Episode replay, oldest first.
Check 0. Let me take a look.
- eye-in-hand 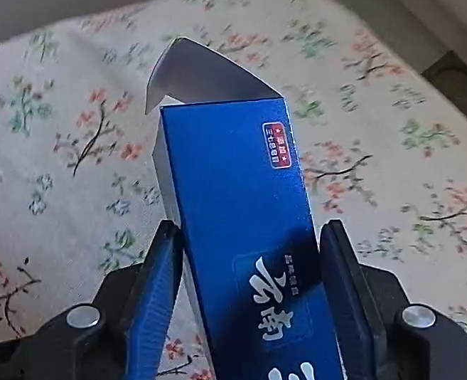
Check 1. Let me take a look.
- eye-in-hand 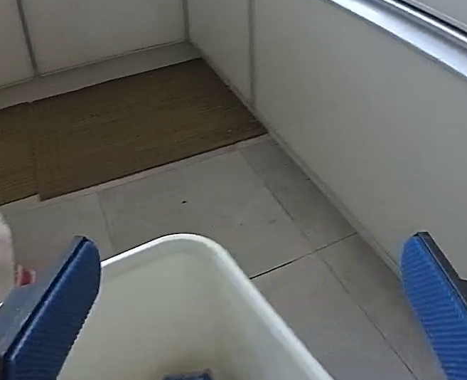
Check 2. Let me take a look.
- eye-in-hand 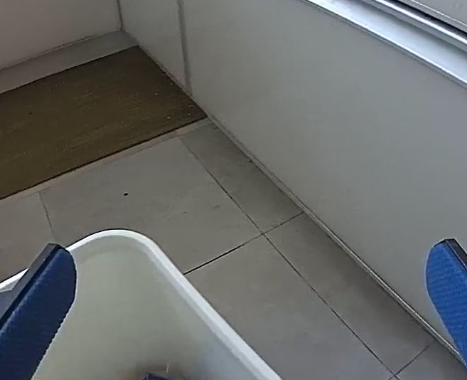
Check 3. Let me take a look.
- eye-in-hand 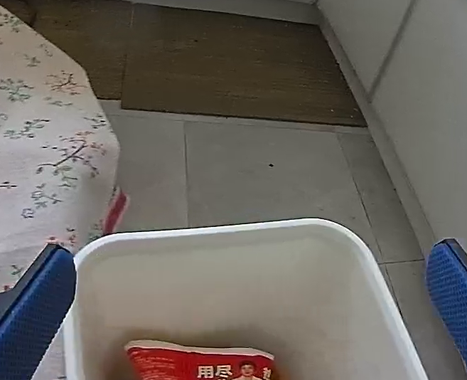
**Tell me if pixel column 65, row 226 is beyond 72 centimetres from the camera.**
Nope

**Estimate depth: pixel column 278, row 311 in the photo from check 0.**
~11.2 centimetres

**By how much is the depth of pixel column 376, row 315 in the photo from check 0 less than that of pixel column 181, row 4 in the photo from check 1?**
92.3 centimetres

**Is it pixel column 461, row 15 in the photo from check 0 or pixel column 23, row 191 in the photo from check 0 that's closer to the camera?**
Pixel column 23, row 191 in the photo from check 0

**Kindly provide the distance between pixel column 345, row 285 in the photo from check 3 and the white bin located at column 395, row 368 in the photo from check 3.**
~8.2 centimetres

